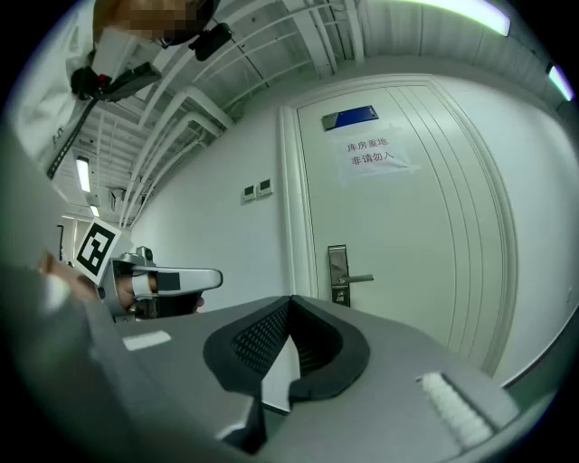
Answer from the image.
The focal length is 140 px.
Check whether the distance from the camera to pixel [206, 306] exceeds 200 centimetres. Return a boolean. False
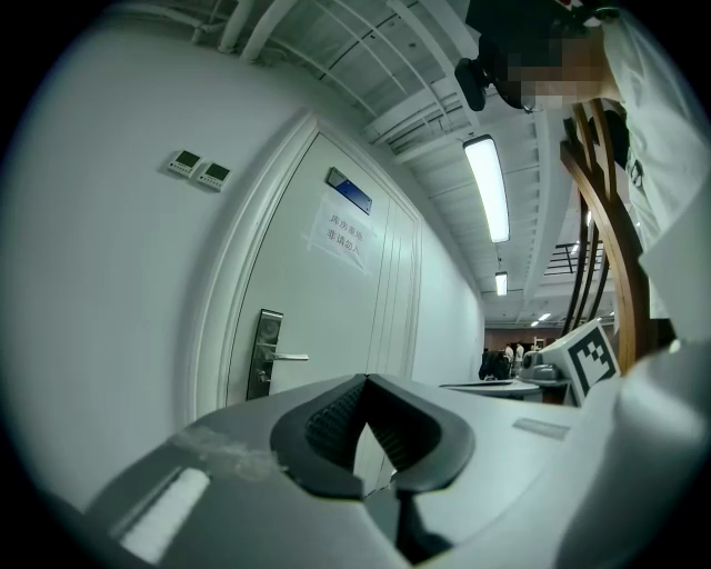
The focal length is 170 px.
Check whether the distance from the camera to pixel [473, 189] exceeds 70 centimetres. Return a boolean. True
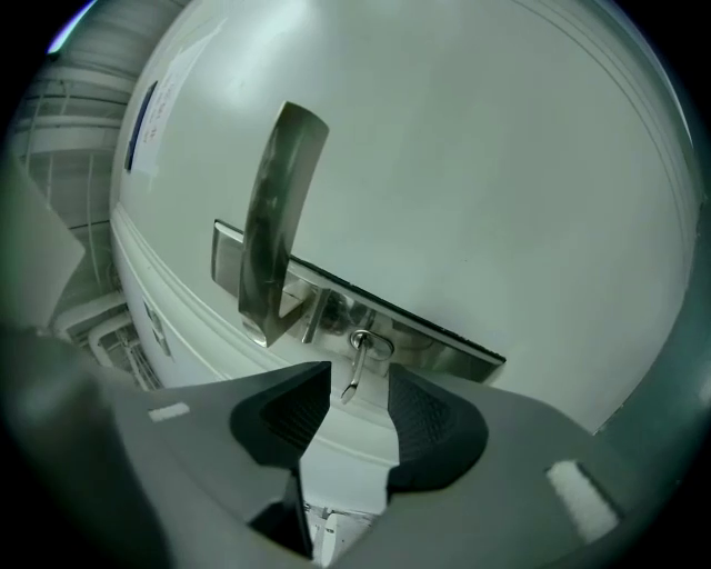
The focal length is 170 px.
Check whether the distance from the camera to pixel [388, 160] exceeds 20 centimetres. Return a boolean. False
